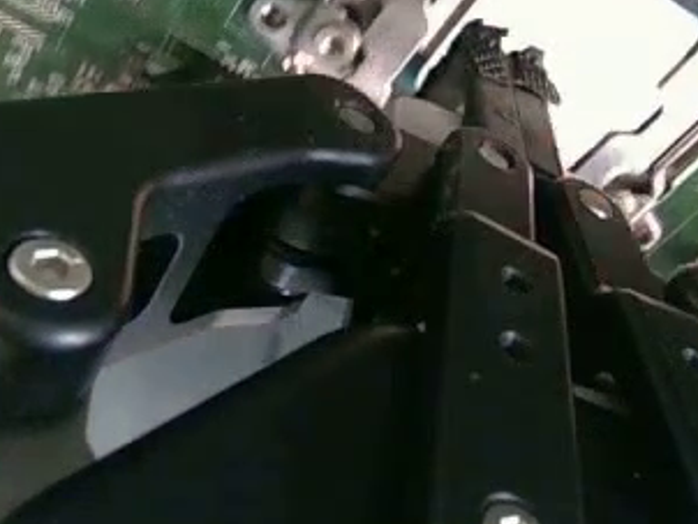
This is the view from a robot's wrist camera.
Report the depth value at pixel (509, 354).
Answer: Depth: 8.5 cm.
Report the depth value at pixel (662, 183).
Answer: Depth: 18.7 cm.
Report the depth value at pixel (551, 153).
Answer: Depth: 13.4 cm.
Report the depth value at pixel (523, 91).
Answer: Depth: 14.6 cm.
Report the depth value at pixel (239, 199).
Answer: Depth: 9.7 cm.
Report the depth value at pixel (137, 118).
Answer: Depth: 9.2 cm.
